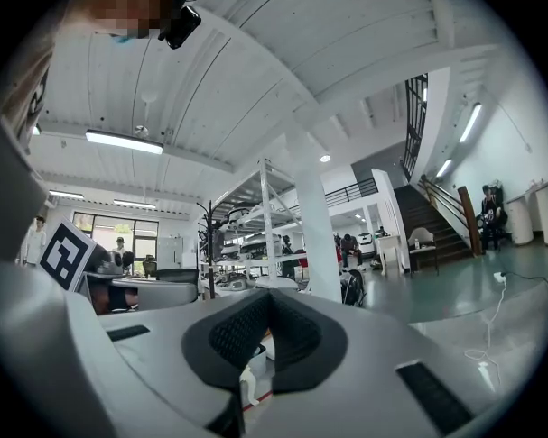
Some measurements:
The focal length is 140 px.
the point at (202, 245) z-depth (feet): 6.9
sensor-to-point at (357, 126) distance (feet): 15.1
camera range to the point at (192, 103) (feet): 3.8
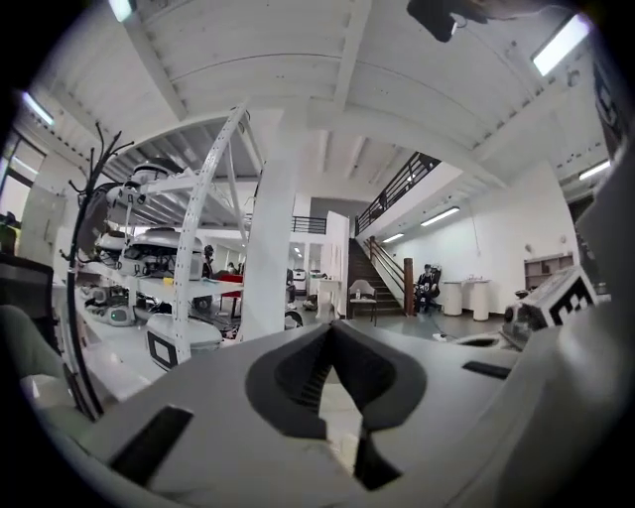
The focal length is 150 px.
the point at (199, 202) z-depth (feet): 1.4
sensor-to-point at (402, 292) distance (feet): 10.7
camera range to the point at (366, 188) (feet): 21.7
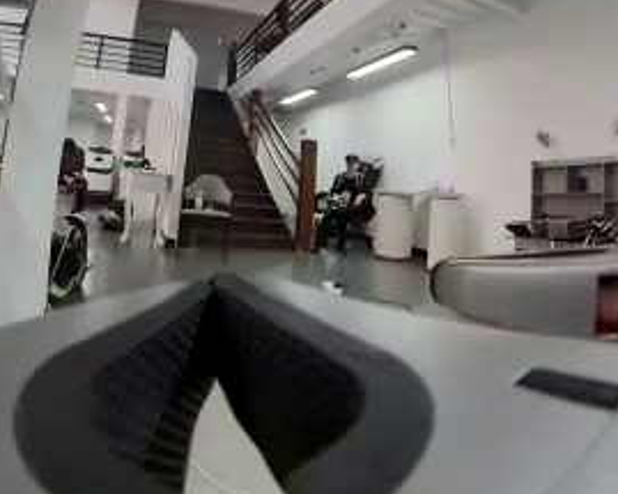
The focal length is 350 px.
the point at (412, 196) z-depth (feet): 12.8
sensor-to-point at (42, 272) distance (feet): 4.3
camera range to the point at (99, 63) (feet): 16.5
